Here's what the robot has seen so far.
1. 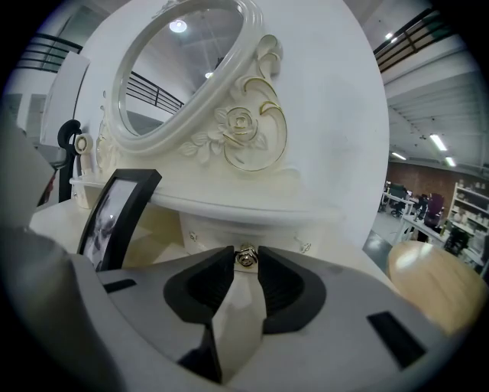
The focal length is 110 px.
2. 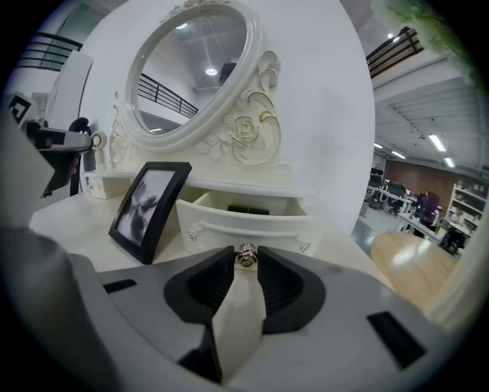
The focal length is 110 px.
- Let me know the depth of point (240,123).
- 238 mm
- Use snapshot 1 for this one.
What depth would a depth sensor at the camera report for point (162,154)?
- 222 mm
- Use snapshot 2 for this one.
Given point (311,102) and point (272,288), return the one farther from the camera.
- point (311,102)
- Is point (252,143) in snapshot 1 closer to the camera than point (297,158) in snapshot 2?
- yes
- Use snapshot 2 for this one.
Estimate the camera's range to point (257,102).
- 228 mm
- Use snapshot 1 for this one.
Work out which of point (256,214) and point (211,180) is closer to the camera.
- point (256,214)
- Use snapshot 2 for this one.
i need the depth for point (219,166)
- 285 mm
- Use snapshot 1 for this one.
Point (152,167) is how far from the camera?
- 235 mm
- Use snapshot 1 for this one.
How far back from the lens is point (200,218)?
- 126 mm
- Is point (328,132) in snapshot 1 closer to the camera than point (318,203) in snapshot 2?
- yes
